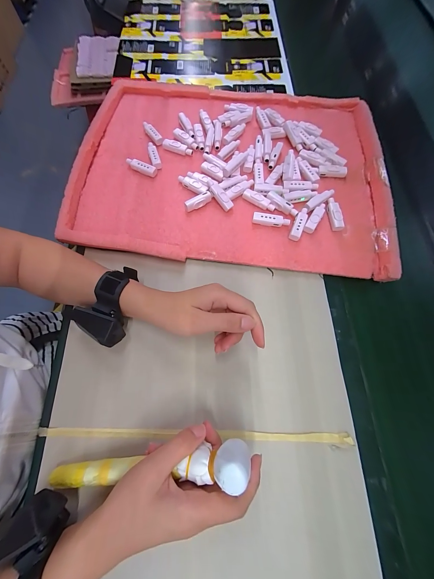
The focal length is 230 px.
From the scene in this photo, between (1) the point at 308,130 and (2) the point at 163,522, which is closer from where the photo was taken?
(2) the point at 163,522

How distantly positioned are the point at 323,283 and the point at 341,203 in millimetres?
146

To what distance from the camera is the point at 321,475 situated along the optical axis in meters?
0.27

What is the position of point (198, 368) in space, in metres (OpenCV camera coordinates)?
(-0.026, 0.105, 0.301)

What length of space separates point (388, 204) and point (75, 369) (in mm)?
522

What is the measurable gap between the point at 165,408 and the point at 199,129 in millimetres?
465

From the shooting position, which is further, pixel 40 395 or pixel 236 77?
pixel 236 77

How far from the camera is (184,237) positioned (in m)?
0.35

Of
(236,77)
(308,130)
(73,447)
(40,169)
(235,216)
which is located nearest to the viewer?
(73,447)

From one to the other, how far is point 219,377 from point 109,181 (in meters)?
0.37

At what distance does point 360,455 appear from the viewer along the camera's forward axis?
0.902ft

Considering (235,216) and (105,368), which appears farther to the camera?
(235,216)

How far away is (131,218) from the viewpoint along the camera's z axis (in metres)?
0.35

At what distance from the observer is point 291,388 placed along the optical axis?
0.31 metres

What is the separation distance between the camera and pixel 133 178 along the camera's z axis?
1.249ft

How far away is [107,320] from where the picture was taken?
25.5 cm

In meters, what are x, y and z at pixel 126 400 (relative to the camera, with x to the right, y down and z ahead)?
(-0.118, 0.142, 0.279)

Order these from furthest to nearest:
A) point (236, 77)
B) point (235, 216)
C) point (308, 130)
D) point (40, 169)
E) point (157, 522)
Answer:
point (40, 169), point (236, 77), point (308, 130), point (235, 216), point (157, 522)

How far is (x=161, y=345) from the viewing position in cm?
29.9

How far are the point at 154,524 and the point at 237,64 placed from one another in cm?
80.6

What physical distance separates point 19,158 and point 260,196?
72.19 inches

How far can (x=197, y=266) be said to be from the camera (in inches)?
13.74

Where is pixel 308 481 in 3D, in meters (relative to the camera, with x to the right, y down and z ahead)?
(0.102, 0.220, 0.269)
